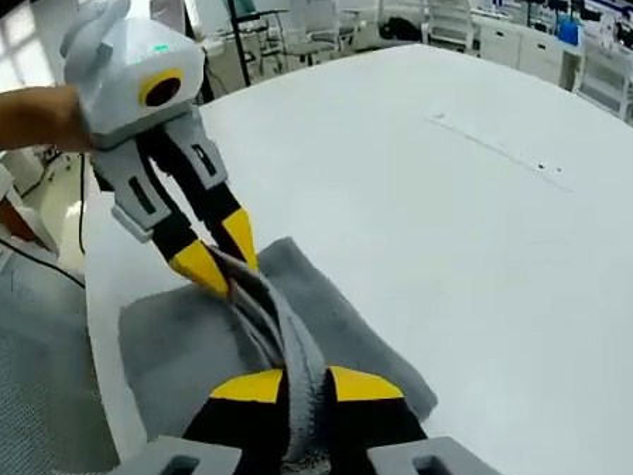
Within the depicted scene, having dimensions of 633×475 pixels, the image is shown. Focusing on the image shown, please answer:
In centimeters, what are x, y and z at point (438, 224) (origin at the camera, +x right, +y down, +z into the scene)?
(12.7, -1.4, 29.1)

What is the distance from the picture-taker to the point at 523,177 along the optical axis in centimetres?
32.9

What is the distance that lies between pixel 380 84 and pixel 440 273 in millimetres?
521

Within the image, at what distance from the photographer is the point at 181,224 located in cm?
18.1

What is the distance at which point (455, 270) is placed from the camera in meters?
0.250

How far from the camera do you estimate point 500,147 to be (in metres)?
0.381

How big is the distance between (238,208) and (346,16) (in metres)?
3.908

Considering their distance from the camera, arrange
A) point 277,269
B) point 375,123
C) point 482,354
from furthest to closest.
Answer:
point 375,123, point 277,269, point 482,354

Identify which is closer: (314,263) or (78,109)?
(78,109)

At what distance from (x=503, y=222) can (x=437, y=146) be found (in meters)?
0.165

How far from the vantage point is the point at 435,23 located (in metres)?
2.106

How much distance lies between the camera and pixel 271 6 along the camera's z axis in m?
3.674

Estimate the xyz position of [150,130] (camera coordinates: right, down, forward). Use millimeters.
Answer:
(-115, -75, 175)

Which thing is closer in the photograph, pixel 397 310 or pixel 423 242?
pixel 397 310

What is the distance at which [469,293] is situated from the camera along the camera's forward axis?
232 mm

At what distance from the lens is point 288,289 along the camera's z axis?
0.803 ft

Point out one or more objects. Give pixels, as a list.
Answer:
- towel (170, 345)

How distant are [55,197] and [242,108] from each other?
10.414 feet
